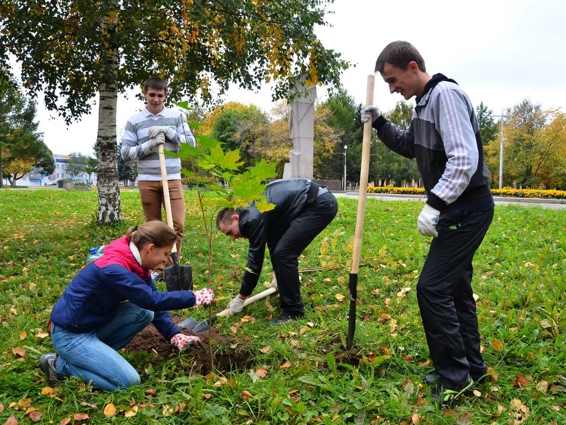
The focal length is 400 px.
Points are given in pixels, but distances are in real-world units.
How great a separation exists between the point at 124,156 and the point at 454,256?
3.58 meters

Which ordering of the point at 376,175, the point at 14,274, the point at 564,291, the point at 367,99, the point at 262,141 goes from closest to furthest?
the point at 367,99 → the point at 564,291 → the point at 14,274 → the point at 262,141 → the point at 376,175

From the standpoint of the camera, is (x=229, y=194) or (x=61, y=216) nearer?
(x=229, y=194)

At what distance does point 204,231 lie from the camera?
7.02 m

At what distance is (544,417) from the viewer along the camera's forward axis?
81.4 inches

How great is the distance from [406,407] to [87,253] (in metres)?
4.84

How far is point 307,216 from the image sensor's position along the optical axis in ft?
11.1

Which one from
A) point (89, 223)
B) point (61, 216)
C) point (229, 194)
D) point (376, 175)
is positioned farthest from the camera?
point (376, 175)

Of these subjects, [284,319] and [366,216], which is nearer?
[284,319]

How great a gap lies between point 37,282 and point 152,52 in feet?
16.6

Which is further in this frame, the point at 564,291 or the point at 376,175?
the point at 376,175

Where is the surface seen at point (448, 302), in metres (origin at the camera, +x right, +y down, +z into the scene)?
(0.87, 0.47, 2.11)

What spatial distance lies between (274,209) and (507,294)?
6.94 feet

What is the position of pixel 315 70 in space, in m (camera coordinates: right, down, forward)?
(0.56, -2.44, 6.92)

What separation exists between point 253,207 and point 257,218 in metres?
0.11

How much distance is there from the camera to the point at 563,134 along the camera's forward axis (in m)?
25.7

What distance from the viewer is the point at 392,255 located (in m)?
4.77

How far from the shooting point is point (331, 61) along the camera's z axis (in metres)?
6.87

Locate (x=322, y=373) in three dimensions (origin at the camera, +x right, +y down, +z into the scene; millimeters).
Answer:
(241, 978, 2453)

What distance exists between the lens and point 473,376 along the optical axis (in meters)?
2.36

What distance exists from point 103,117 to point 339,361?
18.9ft

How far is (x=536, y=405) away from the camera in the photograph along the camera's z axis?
7.02 ft

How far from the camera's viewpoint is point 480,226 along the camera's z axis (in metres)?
2.06
